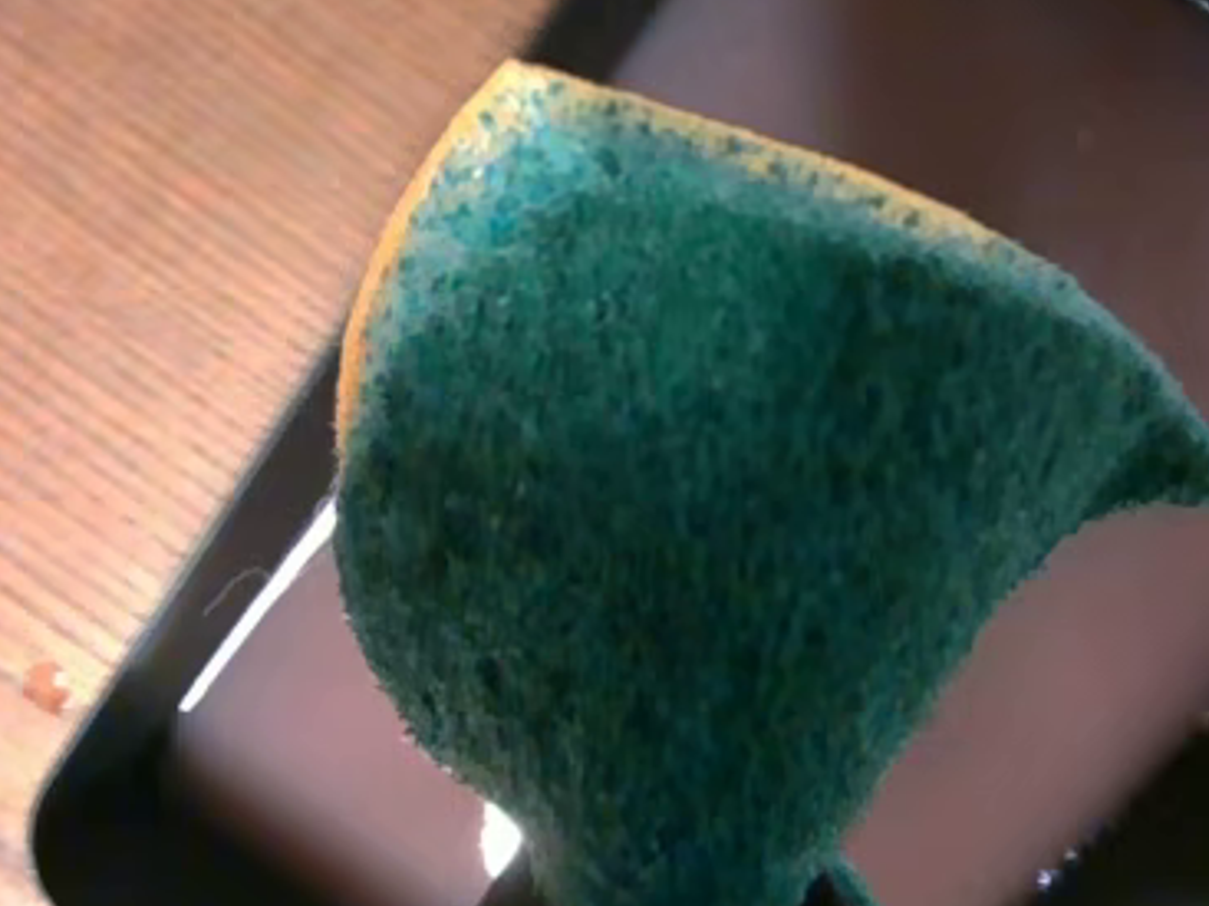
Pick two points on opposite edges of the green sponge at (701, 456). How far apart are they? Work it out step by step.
Real size ~ 5.0 cm
Edges: (426, 750), (936, 207)
Apparent size = sqrt((936 - 426)**2 + (750 - 207)**2) = 745 px
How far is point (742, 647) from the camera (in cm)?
6.6
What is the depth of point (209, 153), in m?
0.210
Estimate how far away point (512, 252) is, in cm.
6.8
